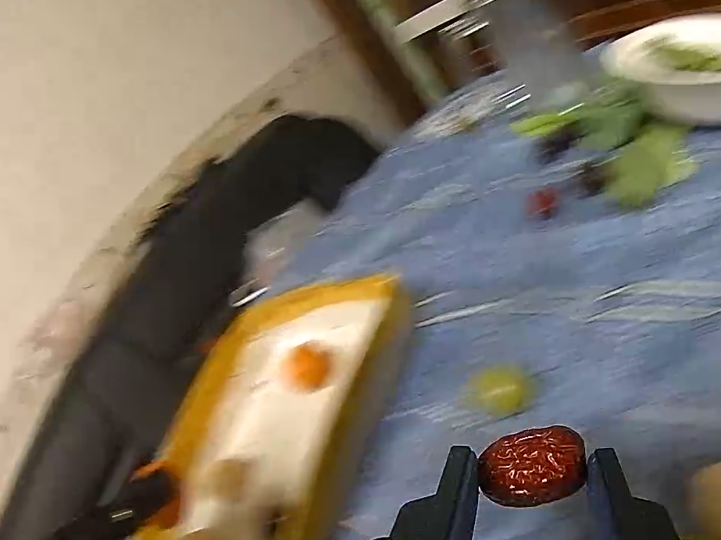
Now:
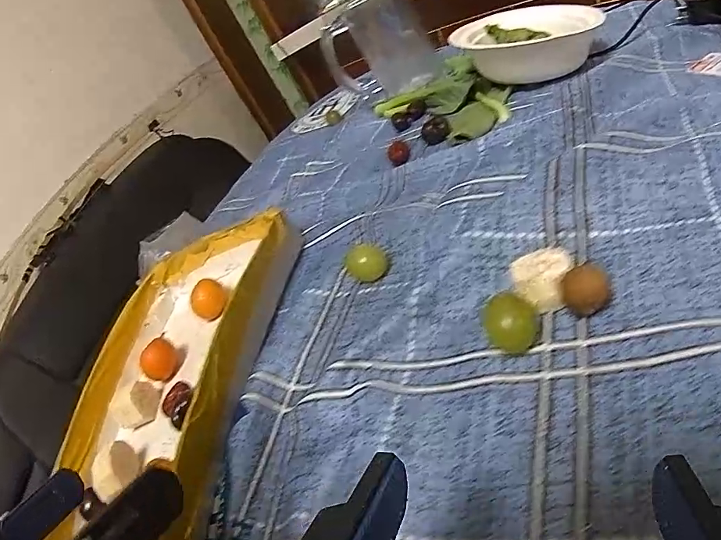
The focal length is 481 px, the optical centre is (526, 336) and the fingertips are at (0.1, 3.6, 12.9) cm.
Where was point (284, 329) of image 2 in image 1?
[396, 453]
